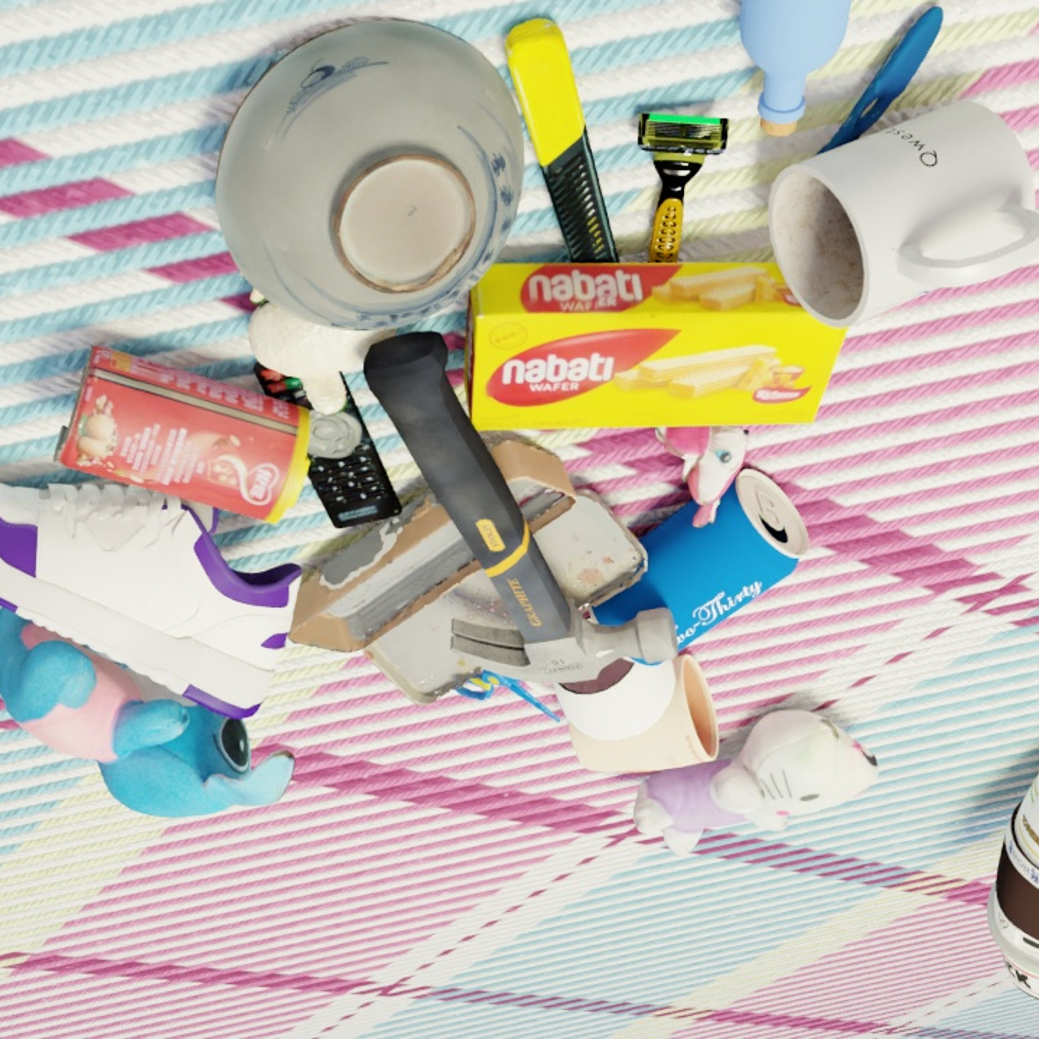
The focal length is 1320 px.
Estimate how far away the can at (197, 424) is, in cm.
71.0
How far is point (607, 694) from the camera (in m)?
0.963
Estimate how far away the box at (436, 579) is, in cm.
88.2
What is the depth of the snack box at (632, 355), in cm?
72.2
